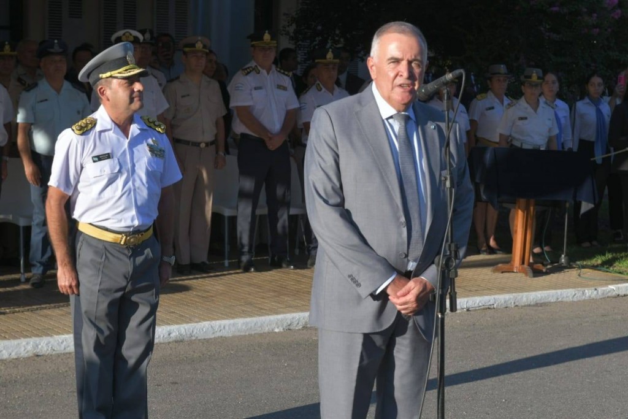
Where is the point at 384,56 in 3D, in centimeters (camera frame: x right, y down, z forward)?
(27, -58, 390)

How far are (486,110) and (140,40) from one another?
4.23 metres

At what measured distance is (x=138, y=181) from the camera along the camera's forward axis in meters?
5.02

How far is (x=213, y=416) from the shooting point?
19.4 feet

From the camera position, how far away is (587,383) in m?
6.80

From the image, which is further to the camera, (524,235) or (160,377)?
(524,235)

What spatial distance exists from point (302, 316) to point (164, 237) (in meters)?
3.16

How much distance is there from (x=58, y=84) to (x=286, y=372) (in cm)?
393

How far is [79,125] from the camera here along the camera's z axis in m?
4.95

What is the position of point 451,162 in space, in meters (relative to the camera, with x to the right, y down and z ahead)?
(0.54, -0.18, 4.05)

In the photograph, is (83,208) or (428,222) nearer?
(428,222)

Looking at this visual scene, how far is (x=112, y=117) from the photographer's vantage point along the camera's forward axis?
196 inches

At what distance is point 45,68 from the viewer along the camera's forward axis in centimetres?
937

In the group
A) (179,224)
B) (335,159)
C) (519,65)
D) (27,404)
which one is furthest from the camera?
(519,65)

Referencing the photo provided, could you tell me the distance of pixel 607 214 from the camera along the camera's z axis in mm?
16062

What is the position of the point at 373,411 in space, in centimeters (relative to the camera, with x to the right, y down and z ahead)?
(35, 121, 614)

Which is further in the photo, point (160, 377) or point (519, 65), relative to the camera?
point (519, 65)

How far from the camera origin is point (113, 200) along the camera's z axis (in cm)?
496

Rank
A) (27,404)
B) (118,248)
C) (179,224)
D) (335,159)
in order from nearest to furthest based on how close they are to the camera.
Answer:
1. (335,159)
2. (118,248)
3. (27,404)
4. (179,224)

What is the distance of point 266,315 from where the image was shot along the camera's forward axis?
8.35 metres

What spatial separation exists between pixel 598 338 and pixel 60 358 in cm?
413

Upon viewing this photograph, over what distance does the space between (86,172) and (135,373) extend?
1.01 meters

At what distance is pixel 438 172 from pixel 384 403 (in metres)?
0.95
